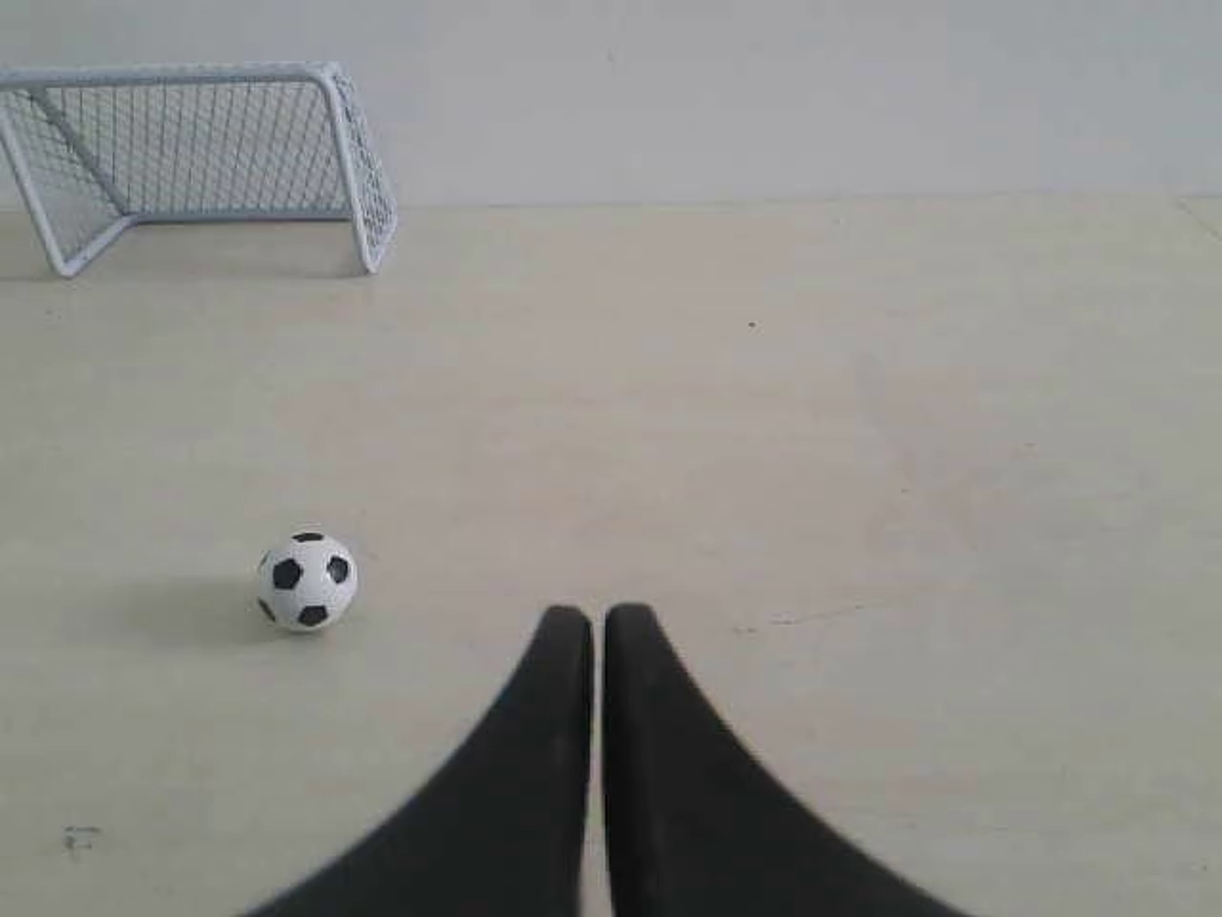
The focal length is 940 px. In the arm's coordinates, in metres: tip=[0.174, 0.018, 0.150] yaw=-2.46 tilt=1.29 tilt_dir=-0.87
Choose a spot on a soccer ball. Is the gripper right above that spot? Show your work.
Soccer ball: at (308, 574)
Going straight down, the gripper lands: below the image
Error right in the image ~ -0.111 m
Error up in the image ~ 0.161 m
Image right, in the arm's axes = (cos(yaw), sin(yaw)) = (cos(-2.46), sin(-2.46)) = (-0.777, -0.630)
Image up, in the arm's axes = (-sin(yaw), cos(yaw)) = (0.630, -0.777)
Move = error right * image right + error up * image up = -0.111 * (-0.777, -0.630) + 0.161 * (0.630, -0.777) = (0.188, -0.055) m
New position = tip + move = (0.174, 0.018) + (0.188, -0.055) = (0.362, -0.037) m
Distance to move = sqrt(0.188**2 + (-0.055)**2) = 0.196 m
Lined up (within 0.02 m)? 0.196 >= 0.02, so no
